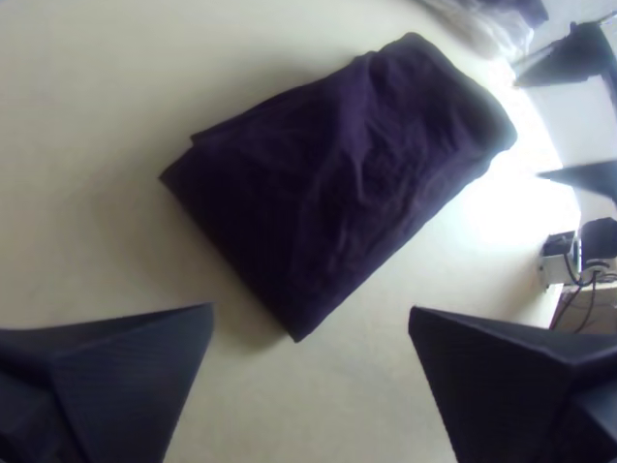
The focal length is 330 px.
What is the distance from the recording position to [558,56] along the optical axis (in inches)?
6.95

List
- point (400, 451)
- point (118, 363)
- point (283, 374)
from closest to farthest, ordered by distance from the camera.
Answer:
point (118, 363) → point (283, 374) → point (400, 451)

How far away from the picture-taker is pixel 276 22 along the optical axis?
289 millimetres

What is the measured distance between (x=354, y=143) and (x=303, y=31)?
17.3cm

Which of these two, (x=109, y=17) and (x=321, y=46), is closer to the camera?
(x=109, y=17)

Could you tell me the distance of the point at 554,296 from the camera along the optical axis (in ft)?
1.488

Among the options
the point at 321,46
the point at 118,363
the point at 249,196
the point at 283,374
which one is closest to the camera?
the point at 118,363

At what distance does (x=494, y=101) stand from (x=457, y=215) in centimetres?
13.7

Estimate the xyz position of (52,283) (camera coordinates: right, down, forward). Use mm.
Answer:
(-172, 35, 175)

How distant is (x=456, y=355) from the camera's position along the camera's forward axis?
0.255ft

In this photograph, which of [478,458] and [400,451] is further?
[400,451]

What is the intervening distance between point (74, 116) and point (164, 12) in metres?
0.131

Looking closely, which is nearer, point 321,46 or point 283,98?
point 283,98

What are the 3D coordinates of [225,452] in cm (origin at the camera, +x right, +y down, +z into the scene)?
(-6.2, 16.6, 20.5)

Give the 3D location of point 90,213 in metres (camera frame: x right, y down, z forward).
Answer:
(-0.150, -0.012, 0.195)

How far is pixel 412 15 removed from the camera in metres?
0.400

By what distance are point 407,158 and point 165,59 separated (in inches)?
8.36

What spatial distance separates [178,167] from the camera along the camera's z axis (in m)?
0.208

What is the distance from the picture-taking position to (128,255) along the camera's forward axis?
203mm

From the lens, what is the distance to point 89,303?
185 millimetres

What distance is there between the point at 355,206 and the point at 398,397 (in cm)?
19.1

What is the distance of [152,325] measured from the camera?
0.070 metres

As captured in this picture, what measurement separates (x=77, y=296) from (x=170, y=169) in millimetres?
109
